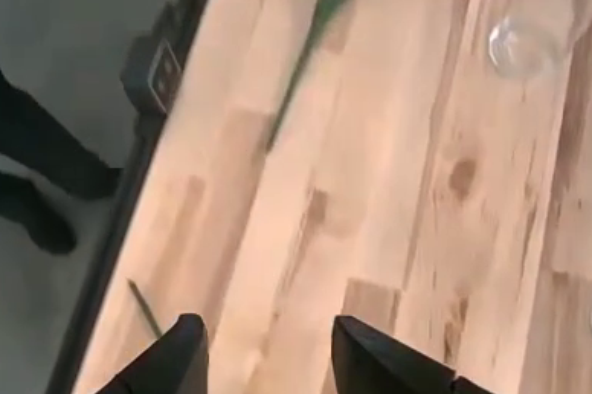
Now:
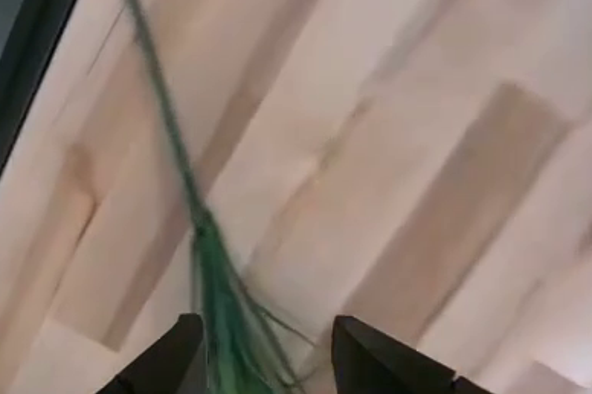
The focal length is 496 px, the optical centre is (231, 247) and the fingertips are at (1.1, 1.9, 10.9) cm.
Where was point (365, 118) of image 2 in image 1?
[280, 320]
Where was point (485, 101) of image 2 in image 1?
[344, 292]
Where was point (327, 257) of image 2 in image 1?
out of view
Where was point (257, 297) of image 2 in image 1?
out of view
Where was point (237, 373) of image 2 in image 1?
out of view
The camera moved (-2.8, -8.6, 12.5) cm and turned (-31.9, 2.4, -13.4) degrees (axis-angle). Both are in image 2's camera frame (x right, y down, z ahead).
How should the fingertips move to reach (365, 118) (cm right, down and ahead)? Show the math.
Same point in image 1: (280, 320)
Lens distortion: small
Without the rotation = (280, 320) rotated by (31.9, -2.4, 13.4) degrees = (277, 42)
Parallax in x = 277 - 365 = -88 px
Pixels from centre = 277 - 231 = 46 px
Depth = (focal length * move right - pixels from centre * move ahead) / parallax = (496 * (-2.8) - 46 * 12.5) / (-88) = (-1388.8 - 575) / (-88) = -1963.8 / (-88) = 22.3 cm
Right of the camera = (x - centre x) * depth / focal length = (365 - 231) * 22.3 / 496 = 6.0 cm
Down from the camera = (y - centre y) * depth / focal length = (118 - 247) * 22.3 / 496 = -5.8 cm
Offset = (right, down, depth) - fingertips = (6.0, -5.8, 22.3) - (1.1, 1.9, 10.9) = (4.9, -7.7, 11.4) cm
Would the fingertips close on that exact spot? no
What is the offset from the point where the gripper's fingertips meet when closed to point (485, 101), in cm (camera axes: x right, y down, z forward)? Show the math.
Same point in image 1: (344, 292)
Lens distortion: small
Without the rotation = (344, 292) rotated by (31.9, -2.4, 13.4) degrees = (352, 28)
Parallax in x = 352 - 485 = -133 px
Pixels from centre = 352 - 231 = 121 px
Depth = (focal length * move right - pixels from centre * move ahead) / parallax = (496 * (-2.8) - 121 * 12.5) / (-133) = (-1388.8 - 1512.5) / (-133) = -2901.3 / (-133) = 21.8 cm
Right of the camera: about 11.3 cm
Down from the camera: about -6.5 cm
Offset = (right, down, depth) - fingertips = (11.3, -6.5, 21.8) - (1.1, 1.9, 10.9) = (10.2, -8.4, 10.9) cm
Would the fingertips close on that exact spot? no
